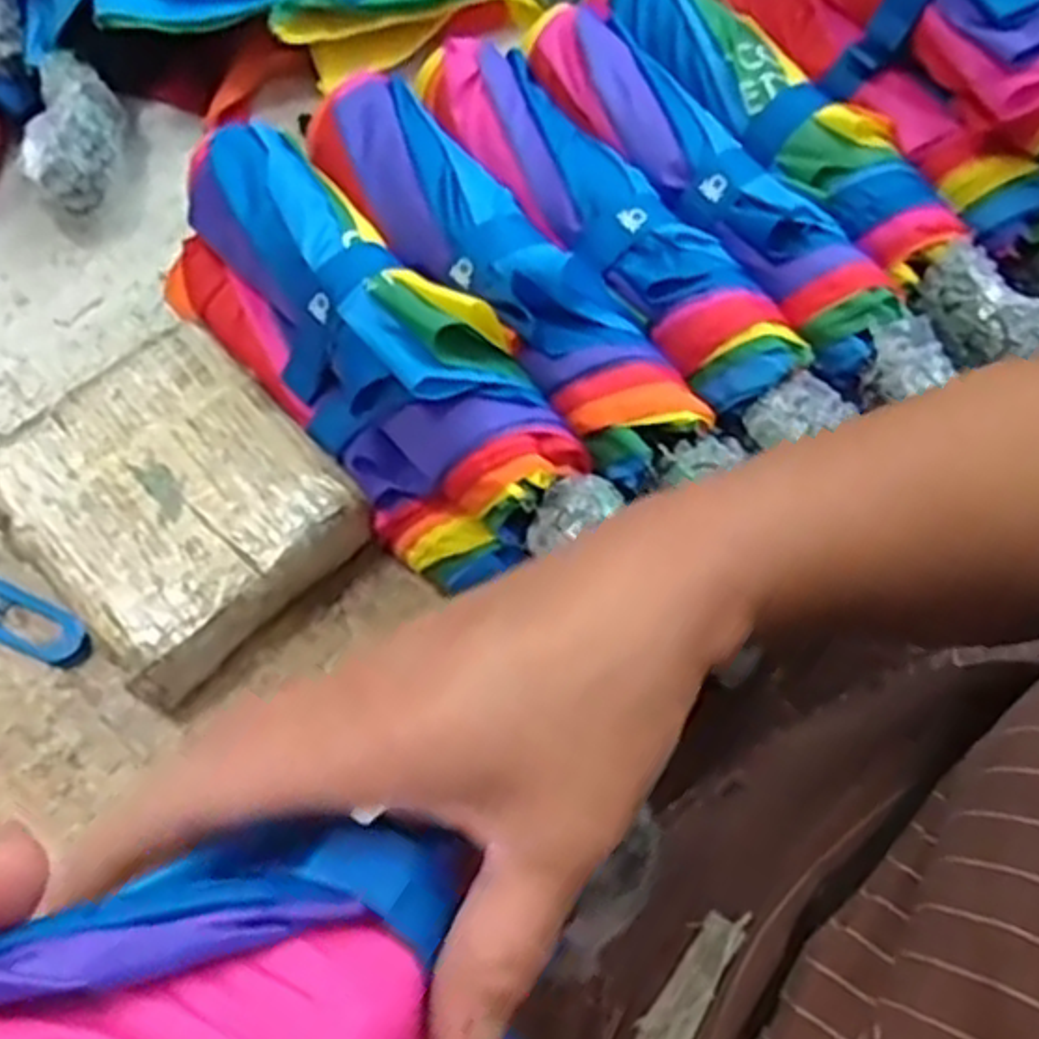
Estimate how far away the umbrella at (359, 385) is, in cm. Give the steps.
Edges: (194, 158), (521, 558)
True span ≈ 22.4 cm
Span in pixels = √((521 - 194)² + (558 - 158)²) = 517 px
Focal length ≈ 1060 px
Distance from the camera = focal length · true span / span in pixels = 1060 · 22.4 / 517 = 45.9 cm
